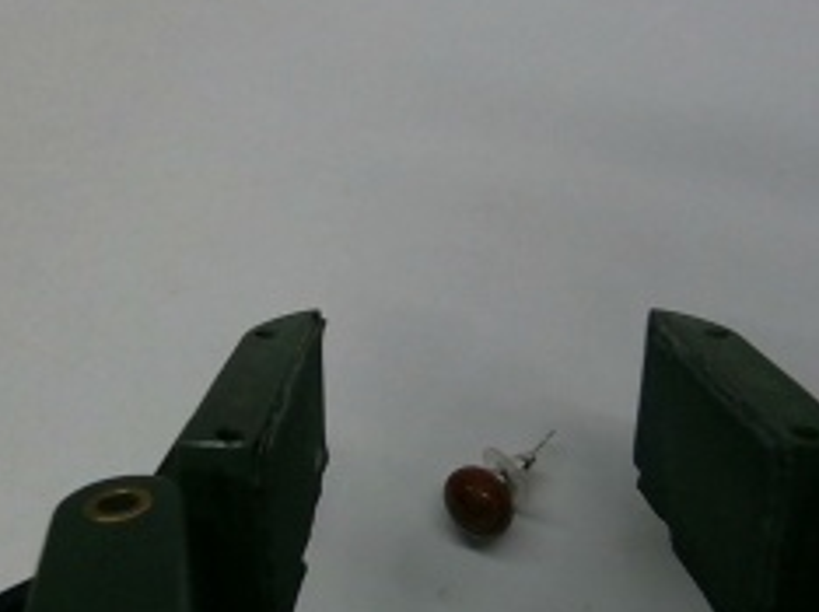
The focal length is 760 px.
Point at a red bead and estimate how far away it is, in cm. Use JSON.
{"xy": [477, 498], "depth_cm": 11.3}
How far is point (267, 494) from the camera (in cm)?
7.1
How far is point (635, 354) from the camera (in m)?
0.129
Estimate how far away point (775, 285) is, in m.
0.132
